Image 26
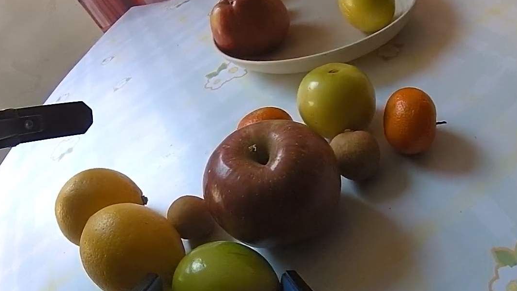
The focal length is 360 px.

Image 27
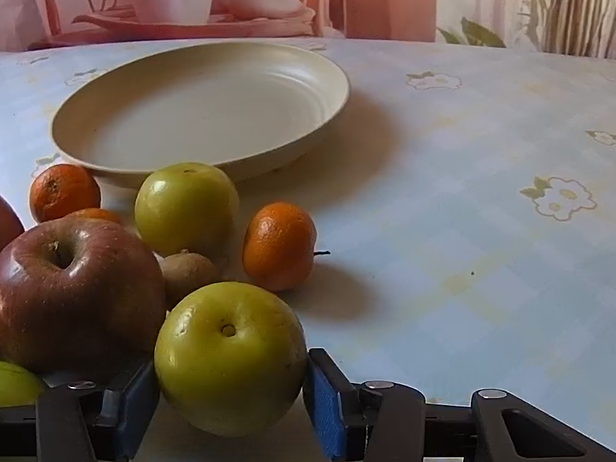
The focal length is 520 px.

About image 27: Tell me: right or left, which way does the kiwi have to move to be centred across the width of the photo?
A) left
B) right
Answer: B) right
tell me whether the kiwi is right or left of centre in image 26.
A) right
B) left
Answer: A) right
